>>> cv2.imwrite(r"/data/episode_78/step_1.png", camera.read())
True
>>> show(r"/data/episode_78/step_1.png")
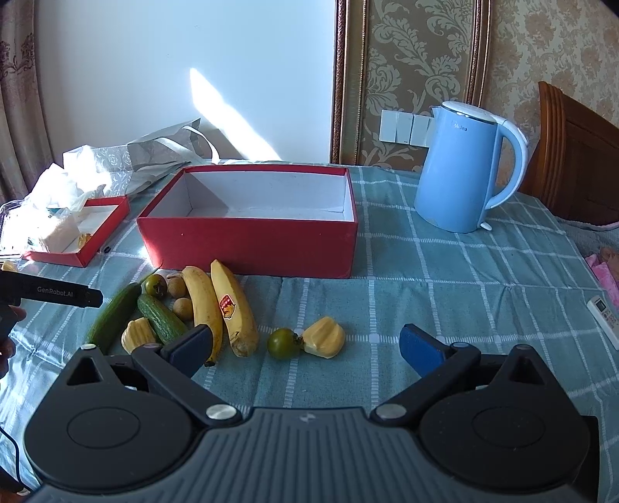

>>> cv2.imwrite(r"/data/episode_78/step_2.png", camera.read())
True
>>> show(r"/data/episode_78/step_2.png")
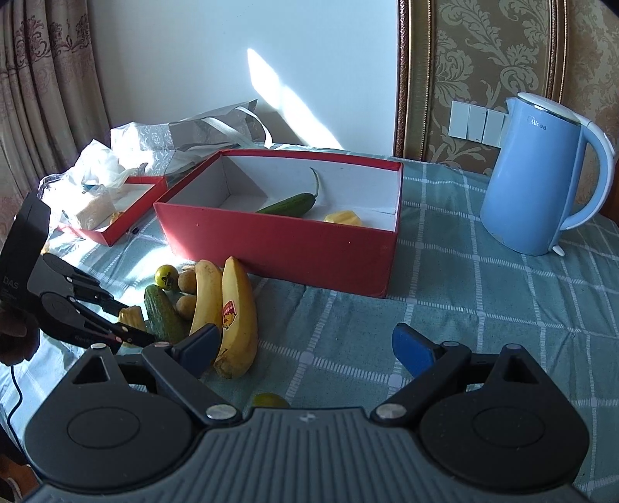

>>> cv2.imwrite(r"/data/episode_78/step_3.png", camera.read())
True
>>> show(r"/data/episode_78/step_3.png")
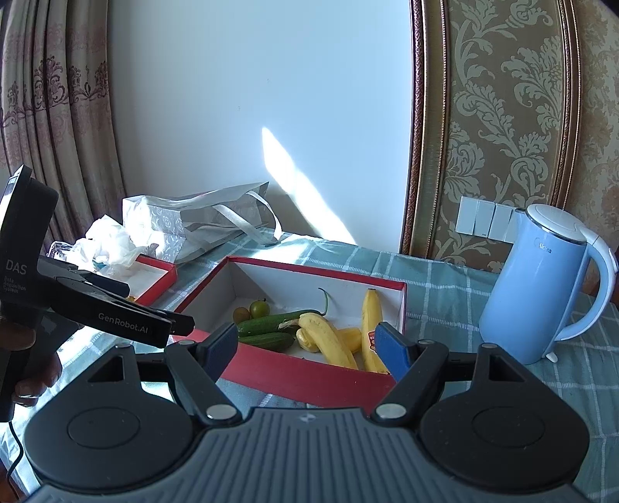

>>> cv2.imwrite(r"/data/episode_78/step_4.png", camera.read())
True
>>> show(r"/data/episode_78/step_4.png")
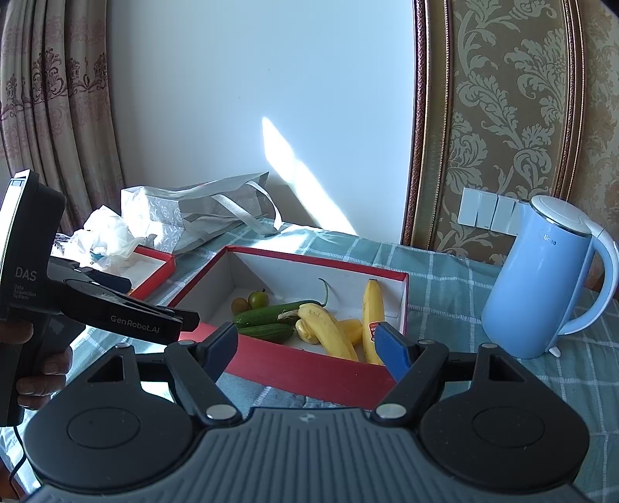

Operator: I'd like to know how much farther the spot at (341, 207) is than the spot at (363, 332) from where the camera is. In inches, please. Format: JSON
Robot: {"result_in": 17}
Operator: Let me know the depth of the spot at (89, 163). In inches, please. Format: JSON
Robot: {"result_in": 36}
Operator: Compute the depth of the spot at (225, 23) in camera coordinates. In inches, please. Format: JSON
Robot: {"result_in": 25}
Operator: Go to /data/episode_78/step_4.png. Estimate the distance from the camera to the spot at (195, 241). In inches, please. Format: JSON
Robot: {"result_in": 26}
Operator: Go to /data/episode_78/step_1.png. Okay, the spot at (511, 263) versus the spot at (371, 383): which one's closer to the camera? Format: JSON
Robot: {"result": "spot at (371, 383)"}
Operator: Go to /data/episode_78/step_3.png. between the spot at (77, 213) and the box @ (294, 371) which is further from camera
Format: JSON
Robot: {"result": "spot at (77, 213)"}
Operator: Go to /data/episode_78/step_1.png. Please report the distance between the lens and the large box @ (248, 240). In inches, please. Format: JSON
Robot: {"result_in": 15}
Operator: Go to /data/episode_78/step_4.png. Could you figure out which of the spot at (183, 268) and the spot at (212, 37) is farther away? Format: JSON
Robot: {"result": "spot at (212, 37)"}
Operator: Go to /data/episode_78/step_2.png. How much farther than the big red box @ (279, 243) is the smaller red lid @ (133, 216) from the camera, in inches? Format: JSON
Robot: {"result_in": 6}
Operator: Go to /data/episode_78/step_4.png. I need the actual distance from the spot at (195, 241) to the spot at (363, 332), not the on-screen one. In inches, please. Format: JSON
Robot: {"result_in": 18}
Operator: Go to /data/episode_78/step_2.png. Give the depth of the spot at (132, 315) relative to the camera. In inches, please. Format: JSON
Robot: {"result_in": 11}
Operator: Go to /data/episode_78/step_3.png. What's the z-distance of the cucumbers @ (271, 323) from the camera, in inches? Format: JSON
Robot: {"result_in": 17}
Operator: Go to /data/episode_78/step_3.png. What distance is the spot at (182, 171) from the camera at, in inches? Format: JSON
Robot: {"result_in": 39}
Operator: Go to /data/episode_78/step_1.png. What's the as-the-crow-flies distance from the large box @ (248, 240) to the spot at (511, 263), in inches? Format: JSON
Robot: {"result_in": 18}
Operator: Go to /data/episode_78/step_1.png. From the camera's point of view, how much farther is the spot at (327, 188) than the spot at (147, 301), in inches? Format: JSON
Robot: {"result_in": 7}
